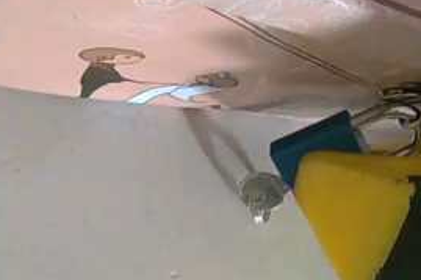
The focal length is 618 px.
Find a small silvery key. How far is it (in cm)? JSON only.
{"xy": [258, 196], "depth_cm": 19.0}
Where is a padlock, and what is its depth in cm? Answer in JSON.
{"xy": [315, 144], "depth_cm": 17.2}
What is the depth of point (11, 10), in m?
0.10
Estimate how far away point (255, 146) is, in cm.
19.9
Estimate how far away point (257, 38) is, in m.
0.12
